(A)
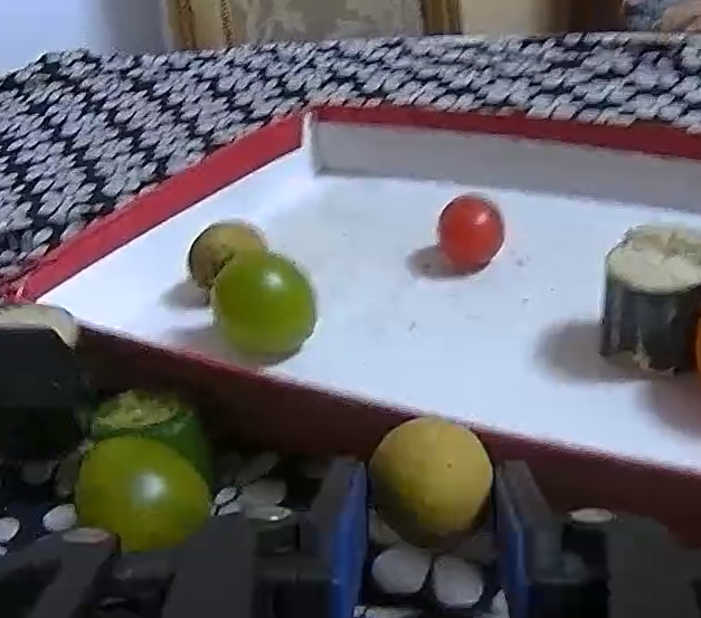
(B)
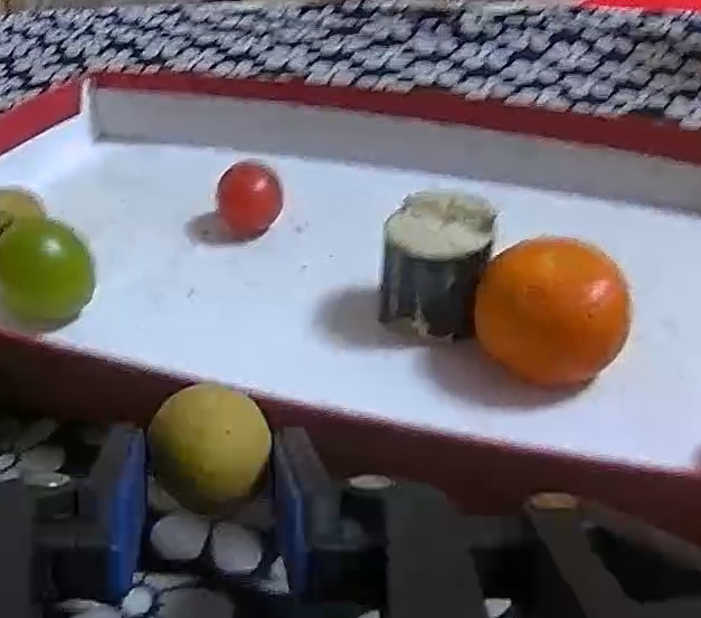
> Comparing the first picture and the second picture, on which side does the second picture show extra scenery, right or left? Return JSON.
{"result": "right"}
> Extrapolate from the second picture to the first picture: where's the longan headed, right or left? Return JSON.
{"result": "right"}
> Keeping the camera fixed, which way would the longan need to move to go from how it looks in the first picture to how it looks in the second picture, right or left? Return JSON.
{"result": "left"}
